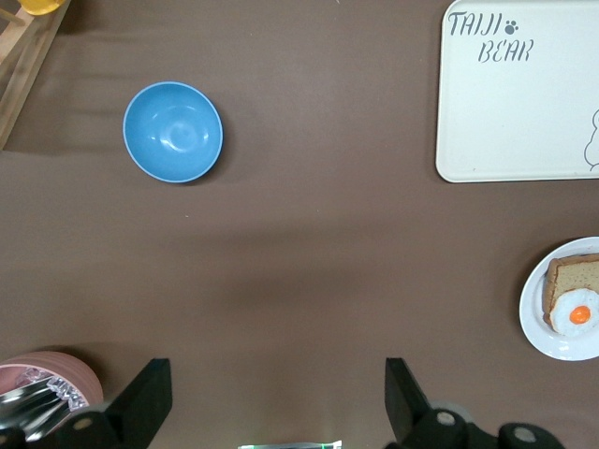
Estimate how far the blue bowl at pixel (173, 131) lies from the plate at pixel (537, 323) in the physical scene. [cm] 67.1cm
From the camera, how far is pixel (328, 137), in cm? 55.0cm
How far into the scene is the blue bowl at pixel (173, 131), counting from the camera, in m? 0.527m
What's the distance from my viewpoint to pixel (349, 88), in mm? 536mm
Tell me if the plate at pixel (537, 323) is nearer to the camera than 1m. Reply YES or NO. YES
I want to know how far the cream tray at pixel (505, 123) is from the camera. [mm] 556mm
